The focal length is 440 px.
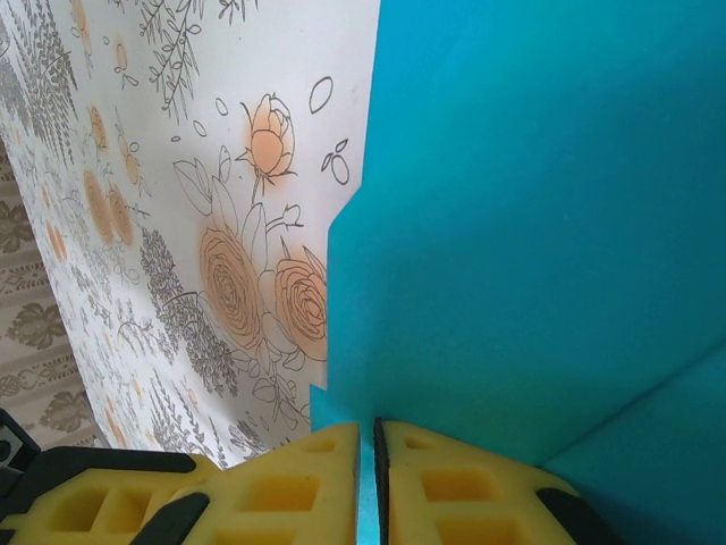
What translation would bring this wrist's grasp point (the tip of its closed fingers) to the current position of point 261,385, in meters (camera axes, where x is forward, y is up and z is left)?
(0.047, 0.000, 0.034)

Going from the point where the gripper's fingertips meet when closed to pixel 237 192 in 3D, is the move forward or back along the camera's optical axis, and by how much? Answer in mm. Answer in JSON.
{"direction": "forward", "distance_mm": 22}

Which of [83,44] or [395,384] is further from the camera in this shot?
[83,44]

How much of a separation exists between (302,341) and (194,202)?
60 millimetres

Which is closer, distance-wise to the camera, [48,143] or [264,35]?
[264,35]

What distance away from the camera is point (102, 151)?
19.9cm

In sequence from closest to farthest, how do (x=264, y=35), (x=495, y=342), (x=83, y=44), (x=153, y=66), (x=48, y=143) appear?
1. (x=495, y=342)
2. (x=264, y=35)
3. (x=153, y=66)
4. (x=83, y=44)
5. (x=48, y=143)

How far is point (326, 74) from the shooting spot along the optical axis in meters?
0.079

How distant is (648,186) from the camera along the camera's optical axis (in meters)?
0.046

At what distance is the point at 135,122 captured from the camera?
157mm

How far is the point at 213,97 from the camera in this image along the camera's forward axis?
111mm

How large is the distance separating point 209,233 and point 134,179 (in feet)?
0.213

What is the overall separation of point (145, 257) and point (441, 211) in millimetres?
169

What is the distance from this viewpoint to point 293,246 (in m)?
0.103

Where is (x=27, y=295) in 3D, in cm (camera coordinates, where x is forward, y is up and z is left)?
(59.1, -3.2, 45.7)

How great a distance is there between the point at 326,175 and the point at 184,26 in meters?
0.063

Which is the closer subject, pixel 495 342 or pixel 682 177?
pixel 682 177

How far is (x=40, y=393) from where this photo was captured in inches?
24.53

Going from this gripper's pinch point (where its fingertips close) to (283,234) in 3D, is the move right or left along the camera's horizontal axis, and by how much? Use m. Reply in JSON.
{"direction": "left", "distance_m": 0.021}

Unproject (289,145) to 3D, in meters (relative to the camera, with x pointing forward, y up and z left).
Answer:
(0.093, 0.026, 0.016)

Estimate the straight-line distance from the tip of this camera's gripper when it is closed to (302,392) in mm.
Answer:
33

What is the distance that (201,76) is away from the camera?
0.112 m

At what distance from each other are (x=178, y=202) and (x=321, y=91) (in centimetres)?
8.7

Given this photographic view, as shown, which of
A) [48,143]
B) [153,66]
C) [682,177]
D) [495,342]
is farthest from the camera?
[48,143]

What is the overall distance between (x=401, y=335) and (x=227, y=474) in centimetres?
3.6

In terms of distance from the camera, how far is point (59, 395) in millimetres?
641

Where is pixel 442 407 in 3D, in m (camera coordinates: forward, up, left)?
(0.078, -0.024, -0.013)
